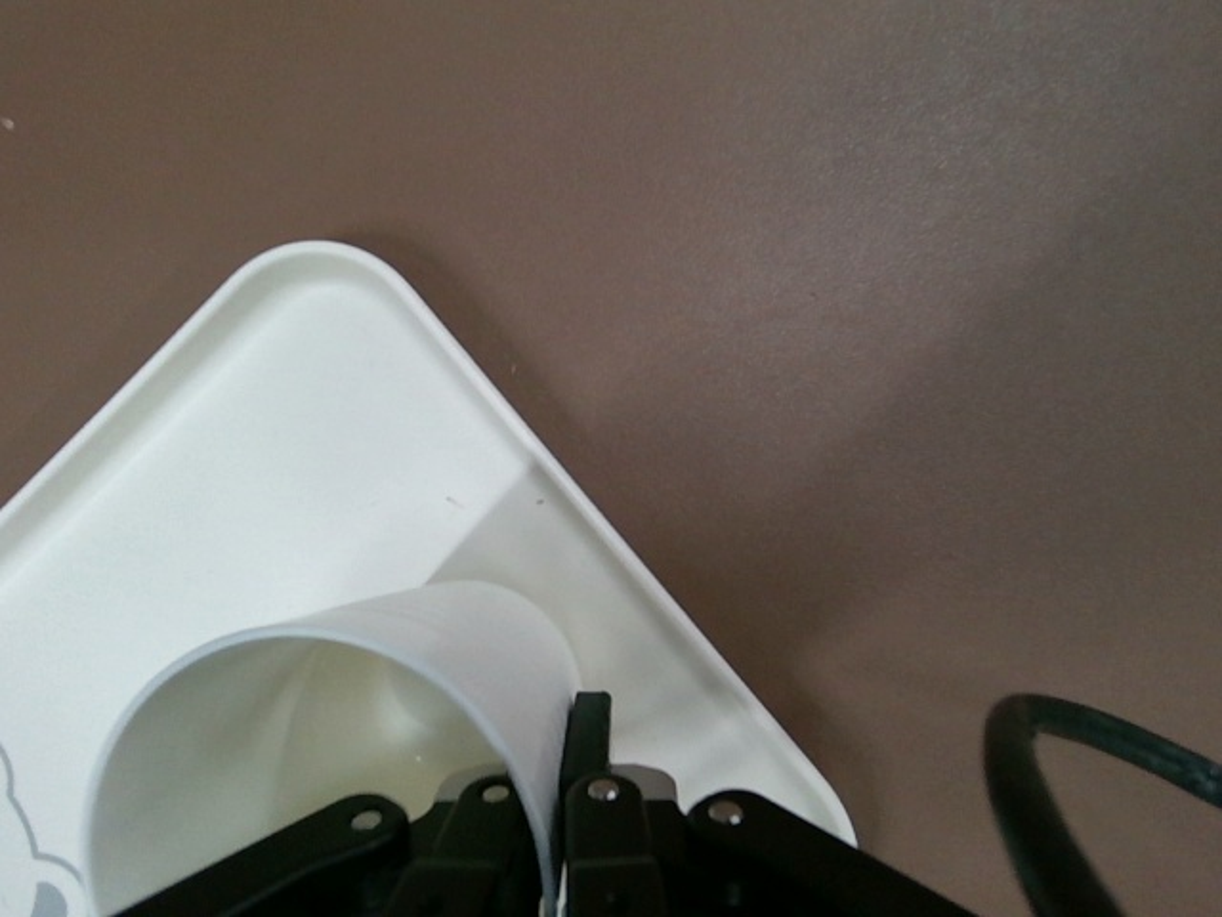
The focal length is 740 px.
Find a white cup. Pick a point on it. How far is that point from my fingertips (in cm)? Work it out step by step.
Where the fingertips would meet: pixel (566, 730), depth: about 16.4 cm
White cup: pixel (384, 696), depth: about 19.8 cm
Forward = object depth - fingertip depth = 19.8 - 16.4 = 3.4 cm
Right of the fingertips: about -5.1 cm
Down from the fingertips: about 0.4 cm
Total distance = sqrt(forward^2 + right^2 + down^2) = sqrt(3.4^2 + (-5.1)^2 + 0.4^2) = 6.1 cm
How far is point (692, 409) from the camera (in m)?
0.185
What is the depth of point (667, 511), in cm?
18.7
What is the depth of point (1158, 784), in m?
0.173
